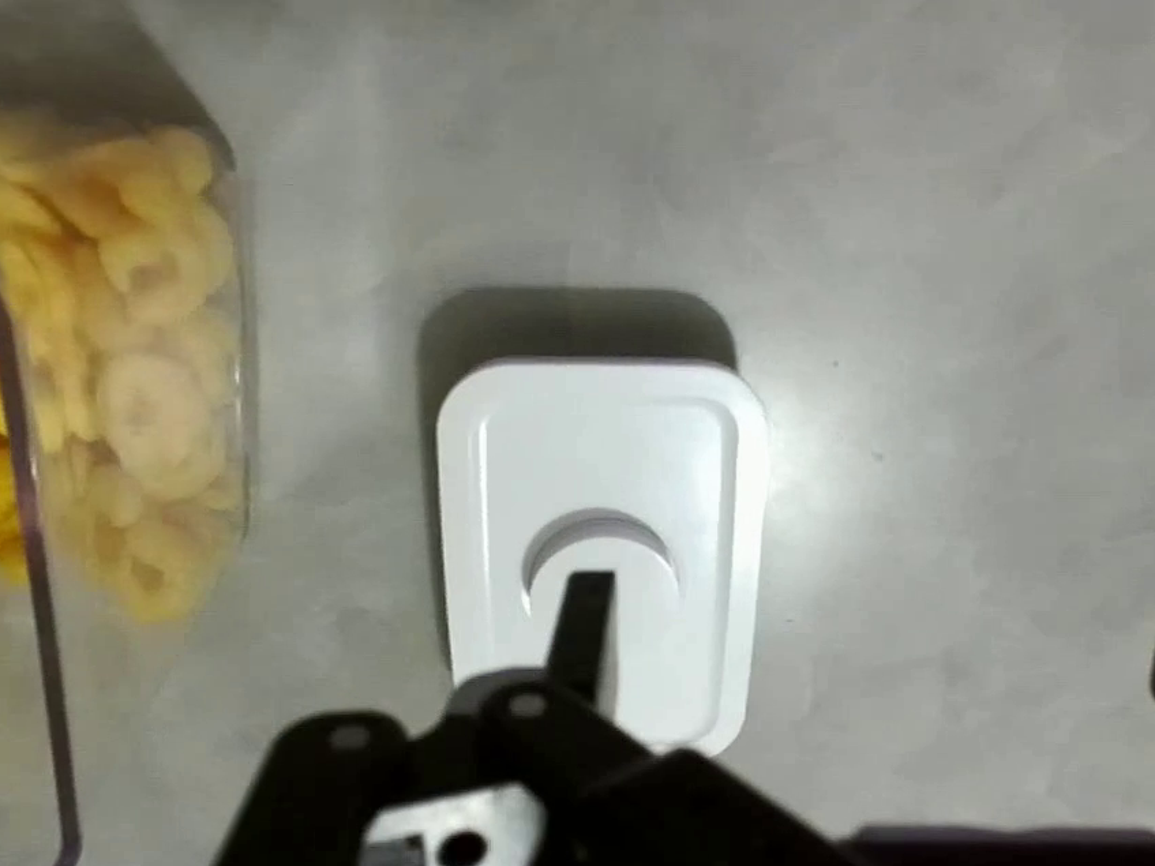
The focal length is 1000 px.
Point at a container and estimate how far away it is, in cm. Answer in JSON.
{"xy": [14, 386], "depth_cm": 16.7}
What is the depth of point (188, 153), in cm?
27.5
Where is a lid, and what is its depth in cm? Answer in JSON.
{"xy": [602, 454], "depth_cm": 33.7}
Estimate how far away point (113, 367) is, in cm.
25.3
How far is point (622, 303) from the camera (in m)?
0.327
